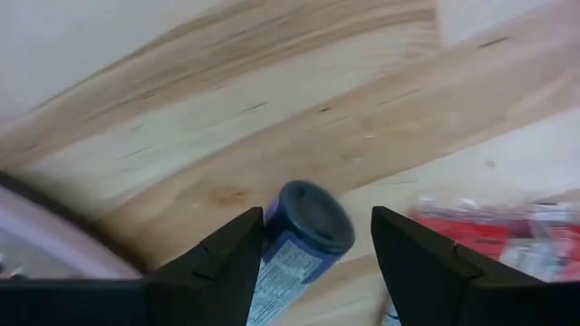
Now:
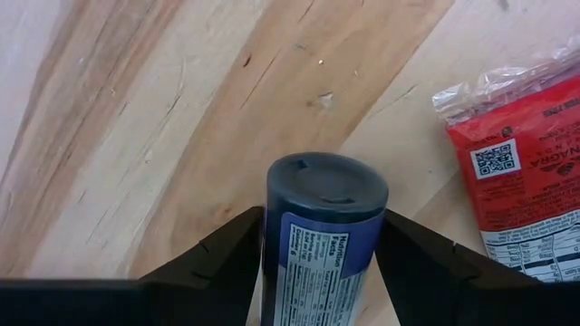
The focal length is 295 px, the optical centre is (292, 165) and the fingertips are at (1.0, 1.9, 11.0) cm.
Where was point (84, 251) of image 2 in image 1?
[102, 168]
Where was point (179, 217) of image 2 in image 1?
[200, 180]
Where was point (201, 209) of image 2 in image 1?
[221, 183]
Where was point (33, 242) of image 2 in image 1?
[66, 139]
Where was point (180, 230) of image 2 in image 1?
[194, 189]
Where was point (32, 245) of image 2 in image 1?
[63, 141]
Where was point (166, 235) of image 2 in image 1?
[180, 187]
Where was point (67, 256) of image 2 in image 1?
[85, 164]
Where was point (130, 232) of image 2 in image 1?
[155, 171]
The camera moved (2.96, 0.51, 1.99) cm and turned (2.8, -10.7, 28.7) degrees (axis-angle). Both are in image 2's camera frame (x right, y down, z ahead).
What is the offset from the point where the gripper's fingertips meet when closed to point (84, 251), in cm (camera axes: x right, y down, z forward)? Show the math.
In image 1: (102, 168)
Lens distortion: small
Corrected for the turn = (102, 168) rotated by (-2.8, 10.7, -28.7) degrees = (194, 252)
Shift in x = 194 - 84 = 110 px
Pixels from centre = 194 - 292 = -98 px
Depth = (focal length * move right - pixels from centre * move ahead) / shift = (295 * 2.96 - (-98) * 1.99) / 110 = (873.2 - (-195.02)) / 110 = 1068.22 / 110 = 9.7 cm
Right of the camera ≈ -7.0 cm
Down from the camera ≈ 2.9 cm
From the fingertips = (right, down, depth) - fingertips = (-7.0, 2.9, 9.7) - (1.0, 1.9, 11.0) = (-8.0, 1.0, -1.3) cm
Between the fingers? no
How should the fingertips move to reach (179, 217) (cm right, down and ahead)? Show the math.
In image 1: (200, 180)
Lens distortion: small
Corrected for the turn = (200, 180) rotated by (-2.8, 10.7, -28.7) degrees = (276, 221)
Shift in x = 276 - 179 = 97 px
Pixels from centre = 276 - 292 = -16 px
Depth = (focal length * move right - pixels from centre * move ahead) / shift = (295 * 2.96 - (-16) * 1.99) / 97 = (873.2 - (-31.84)) / 97 = 905.04 / 97 = 9.3 cm
Right of the camera = (x - centre x) * depth / focal length = (179 - 292) * 9.3 / 295 = -3.6 cm
Down from the camera = (y - centre y) * depth / focal length = (217 - 165) * 9.3 / 295 = 1.6 cm
From the fingertips = (right, down, depth) - fingertips = (-3.6, 1.6, 9.3) - (1.0, 1.9, 11.0) = (-4.6, -0.3, -1.7) cm
Between the fingers? maybe
